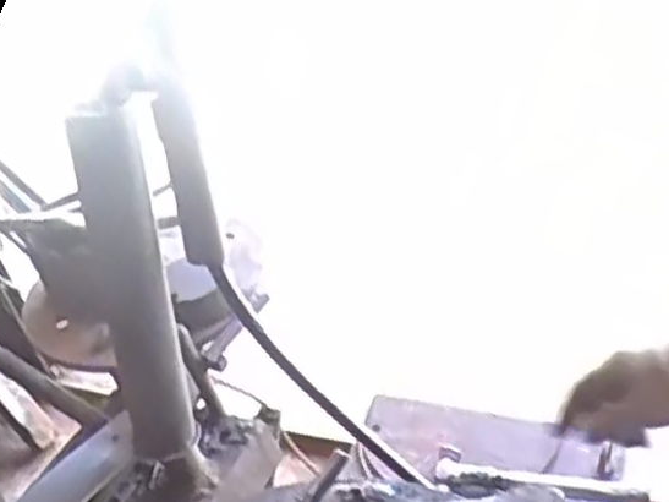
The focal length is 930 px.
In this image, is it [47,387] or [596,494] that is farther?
[596,494]

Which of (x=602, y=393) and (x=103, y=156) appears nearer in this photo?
(x=103, y=156)

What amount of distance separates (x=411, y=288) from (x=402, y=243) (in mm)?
88

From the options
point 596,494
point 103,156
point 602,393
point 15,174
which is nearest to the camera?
point 103,156

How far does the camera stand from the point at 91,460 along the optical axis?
0.737 metres

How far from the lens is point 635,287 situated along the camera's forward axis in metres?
0.899

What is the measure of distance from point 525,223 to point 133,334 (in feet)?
1.133

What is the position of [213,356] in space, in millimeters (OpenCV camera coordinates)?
(-104, 91, 797)

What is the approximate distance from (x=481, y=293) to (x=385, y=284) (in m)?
0.112

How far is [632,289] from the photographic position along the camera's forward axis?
2.959ft

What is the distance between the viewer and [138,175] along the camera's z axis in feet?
2.076

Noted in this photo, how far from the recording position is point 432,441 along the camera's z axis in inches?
42.10

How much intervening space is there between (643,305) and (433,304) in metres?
0.218

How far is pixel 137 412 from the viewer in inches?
28.78

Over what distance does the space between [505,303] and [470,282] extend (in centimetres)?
4.7

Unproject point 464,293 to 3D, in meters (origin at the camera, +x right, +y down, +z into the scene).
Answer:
(0.136, 0.044, 0.978)

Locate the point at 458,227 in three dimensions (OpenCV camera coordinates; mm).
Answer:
(115, -22, 864)

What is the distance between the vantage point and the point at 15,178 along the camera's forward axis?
172.0cm

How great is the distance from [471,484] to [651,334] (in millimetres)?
256

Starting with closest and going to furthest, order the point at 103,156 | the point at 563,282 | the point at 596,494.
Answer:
the point at 103,156, the point at 563,282, the point at 596,494

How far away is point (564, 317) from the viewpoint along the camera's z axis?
976 millimetres

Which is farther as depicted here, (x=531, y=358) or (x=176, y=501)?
(x=531, y=358)

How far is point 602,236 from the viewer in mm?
801
